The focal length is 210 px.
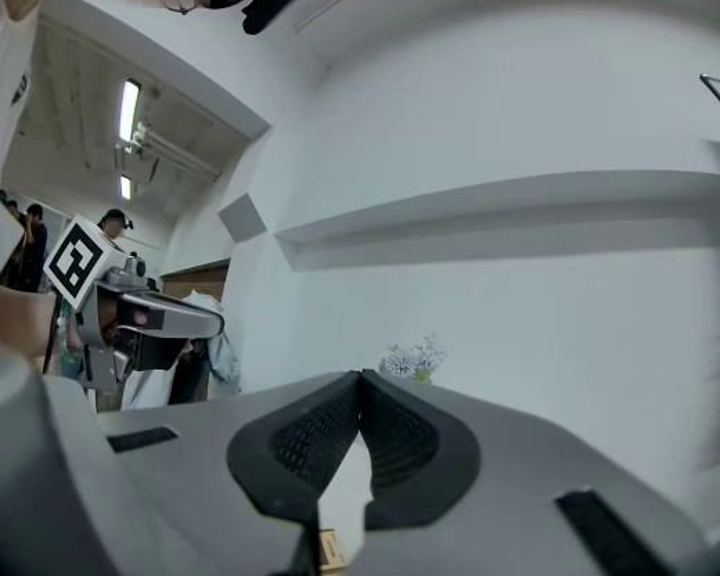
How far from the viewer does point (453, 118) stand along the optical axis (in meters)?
0.534

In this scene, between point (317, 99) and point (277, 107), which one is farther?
point (317, 99)

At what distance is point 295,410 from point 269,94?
1.601 metres

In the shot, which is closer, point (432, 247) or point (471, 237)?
point (471, 237)

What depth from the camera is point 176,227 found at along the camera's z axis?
3643 mm

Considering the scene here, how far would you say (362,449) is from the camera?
51.9cm

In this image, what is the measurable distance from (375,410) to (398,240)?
710mm

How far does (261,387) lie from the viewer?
0.876 m

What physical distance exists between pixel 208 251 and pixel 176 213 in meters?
3.321

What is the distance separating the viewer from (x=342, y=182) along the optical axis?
752 millimetres

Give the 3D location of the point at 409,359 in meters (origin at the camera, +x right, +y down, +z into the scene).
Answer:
(0.091, 0.134, 0.378)

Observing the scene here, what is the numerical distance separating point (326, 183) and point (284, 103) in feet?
2.834

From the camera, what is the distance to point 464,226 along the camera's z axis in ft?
2.032

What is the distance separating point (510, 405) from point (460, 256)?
45.2 centimetres

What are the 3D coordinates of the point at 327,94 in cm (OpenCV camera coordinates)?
(-24.1, -133.7, 110.6)

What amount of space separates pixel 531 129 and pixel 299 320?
3.639ft

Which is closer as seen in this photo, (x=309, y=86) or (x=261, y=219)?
(x=261, y=219)

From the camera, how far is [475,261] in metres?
0.582

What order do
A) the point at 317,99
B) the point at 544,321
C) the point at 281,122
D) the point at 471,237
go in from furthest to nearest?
the point at 317,99 > the point at 281,122 > the point at 471,237 > the point at 544,321

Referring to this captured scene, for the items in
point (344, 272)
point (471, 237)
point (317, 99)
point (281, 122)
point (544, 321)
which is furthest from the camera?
point (317, 99)

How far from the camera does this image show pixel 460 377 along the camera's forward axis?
1.776ft

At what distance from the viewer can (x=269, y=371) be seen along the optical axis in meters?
0.915

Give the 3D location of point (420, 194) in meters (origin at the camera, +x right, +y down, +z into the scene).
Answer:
(0.173, -0.267, 0.550)
